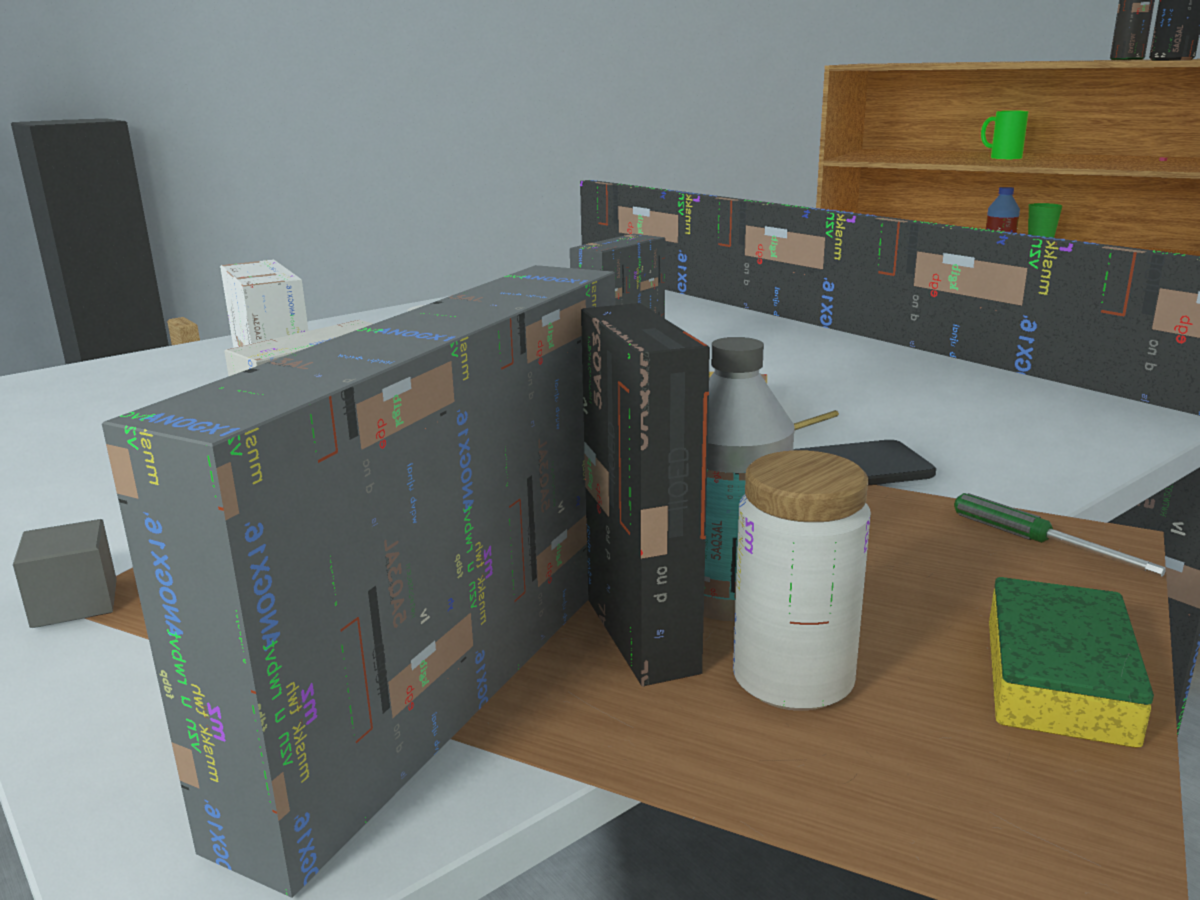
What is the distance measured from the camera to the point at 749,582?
1.637 feet

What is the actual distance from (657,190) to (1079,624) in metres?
1.021

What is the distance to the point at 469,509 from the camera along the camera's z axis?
0.480 metres

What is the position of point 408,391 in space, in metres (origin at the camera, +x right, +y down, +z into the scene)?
(-0.082, -0.025, 0.422)

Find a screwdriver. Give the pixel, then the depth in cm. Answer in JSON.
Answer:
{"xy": [1037, 529], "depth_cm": 67.7}

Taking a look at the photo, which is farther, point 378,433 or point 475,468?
point 475,468

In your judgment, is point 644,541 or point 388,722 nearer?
point 388,722

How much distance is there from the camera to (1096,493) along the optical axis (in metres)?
0.763

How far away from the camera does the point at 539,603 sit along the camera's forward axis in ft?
1.845

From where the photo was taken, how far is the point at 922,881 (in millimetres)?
407

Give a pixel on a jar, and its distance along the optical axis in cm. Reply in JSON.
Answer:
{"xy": [800, 578], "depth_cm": 47.9}

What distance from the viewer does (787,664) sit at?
499mm

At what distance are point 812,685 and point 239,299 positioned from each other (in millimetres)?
464

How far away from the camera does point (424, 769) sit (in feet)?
1.574

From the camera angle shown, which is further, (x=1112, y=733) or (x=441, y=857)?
(x=1112, y=733)

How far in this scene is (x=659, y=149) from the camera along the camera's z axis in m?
3.441

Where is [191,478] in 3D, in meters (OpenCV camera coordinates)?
(-0.142, 0.010, 0.341)

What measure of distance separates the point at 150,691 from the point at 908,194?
7.468 ft

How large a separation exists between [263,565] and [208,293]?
3.118 meters
